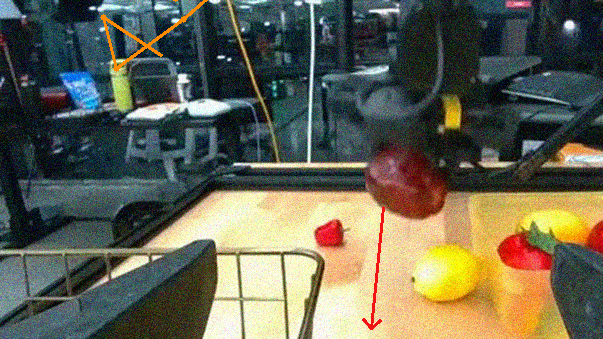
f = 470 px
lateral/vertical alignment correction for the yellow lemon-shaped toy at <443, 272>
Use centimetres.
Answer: right: 8.0 centimeters, then down: 18.0 centimeters
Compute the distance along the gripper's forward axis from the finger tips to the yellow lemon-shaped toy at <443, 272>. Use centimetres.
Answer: 29.0 centimeters
